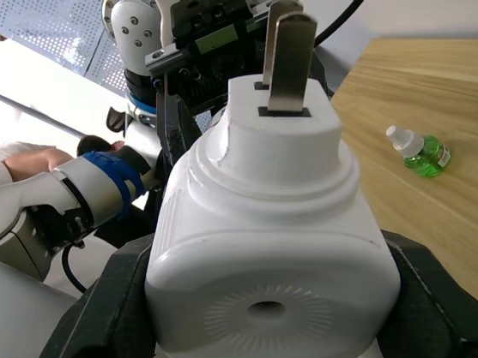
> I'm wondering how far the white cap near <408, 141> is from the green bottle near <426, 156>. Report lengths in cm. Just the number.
3.4
